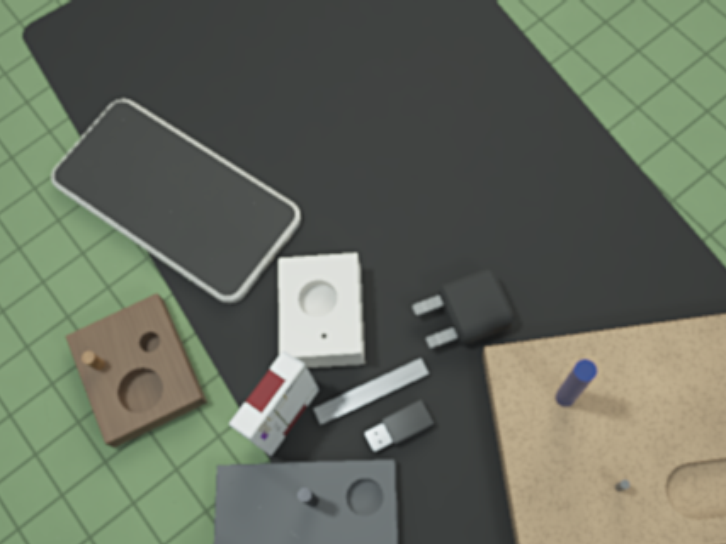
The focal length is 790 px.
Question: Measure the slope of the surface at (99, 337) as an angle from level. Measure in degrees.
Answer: 0

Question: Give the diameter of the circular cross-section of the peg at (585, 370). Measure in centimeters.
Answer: 1

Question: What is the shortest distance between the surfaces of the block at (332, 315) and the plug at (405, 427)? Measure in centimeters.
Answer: 4

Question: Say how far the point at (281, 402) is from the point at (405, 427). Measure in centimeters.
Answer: 8

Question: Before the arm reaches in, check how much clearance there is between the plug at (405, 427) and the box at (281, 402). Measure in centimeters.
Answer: 4

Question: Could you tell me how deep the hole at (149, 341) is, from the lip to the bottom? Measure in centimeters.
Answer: 1

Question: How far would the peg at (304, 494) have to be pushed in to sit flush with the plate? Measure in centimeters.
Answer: 3

